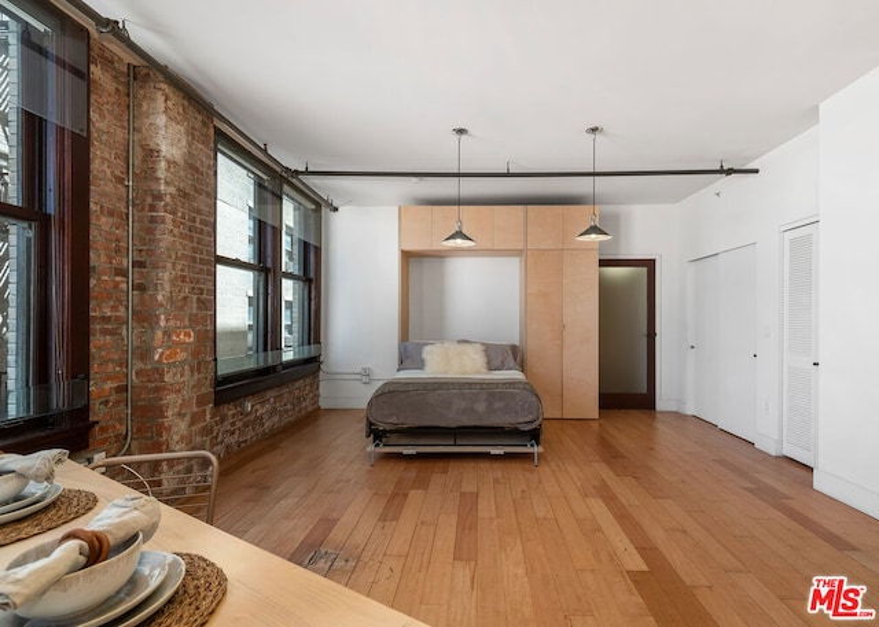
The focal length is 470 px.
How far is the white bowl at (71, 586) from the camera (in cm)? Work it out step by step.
Edge pixels: (6, 567), (142, 546)
Actual span ≈ 19.0 cm
Apparent span = √((142 - 6)² + (567 - 546)²) = 138 px
Depth = focal length × actual span / apparent span = 470 × 19.0 / 138 = 64.7 cm
